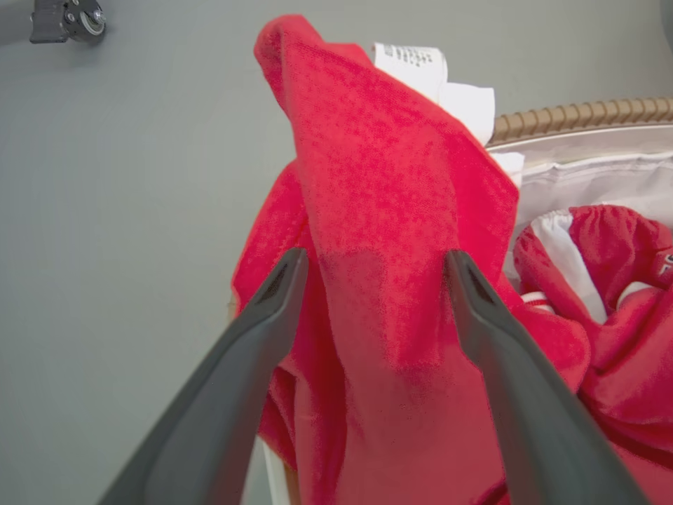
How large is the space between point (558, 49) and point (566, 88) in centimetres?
4.3

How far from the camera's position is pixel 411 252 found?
10.5 cm

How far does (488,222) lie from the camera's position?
11.6 cm

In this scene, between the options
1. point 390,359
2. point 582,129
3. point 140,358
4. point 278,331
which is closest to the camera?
point 278,331

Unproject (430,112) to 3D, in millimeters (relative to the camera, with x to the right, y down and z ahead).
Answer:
(31, -46, 107)

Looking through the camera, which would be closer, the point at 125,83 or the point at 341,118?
the point at 341,118

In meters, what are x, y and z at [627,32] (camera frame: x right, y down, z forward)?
(0.295, -0.224, 0.301)

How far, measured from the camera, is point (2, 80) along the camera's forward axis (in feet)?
1.05

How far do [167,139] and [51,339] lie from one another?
19.2 centimetres

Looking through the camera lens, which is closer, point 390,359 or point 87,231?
point 390,359

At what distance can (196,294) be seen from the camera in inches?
11.50

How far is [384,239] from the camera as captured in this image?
10.4 centimetres

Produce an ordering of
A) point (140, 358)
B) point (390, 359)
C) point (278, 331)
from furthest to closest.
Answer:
point (140, 358) → point (390, 359) → point (278, 331)

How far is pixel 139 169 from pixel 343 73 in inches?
10.41

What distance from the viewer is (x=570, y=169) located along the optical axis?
176 millimetres

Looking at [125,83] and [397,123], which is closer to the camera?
[397,123]

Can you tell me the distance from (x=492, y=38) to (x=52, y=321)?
46.7 cm

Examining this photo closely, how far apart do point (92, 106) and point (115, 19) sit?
0.09 metres

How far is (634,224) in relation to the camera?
156mm

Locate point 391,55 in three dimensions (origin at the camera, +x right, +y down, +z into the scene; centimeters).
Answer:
(1.8, -6.5, 10.8)

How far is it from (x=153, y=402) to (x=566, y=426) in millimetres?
308

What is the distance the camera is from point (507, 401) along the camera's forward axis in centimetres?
6.3

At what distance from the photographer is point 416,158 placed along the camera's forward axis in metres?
0.11
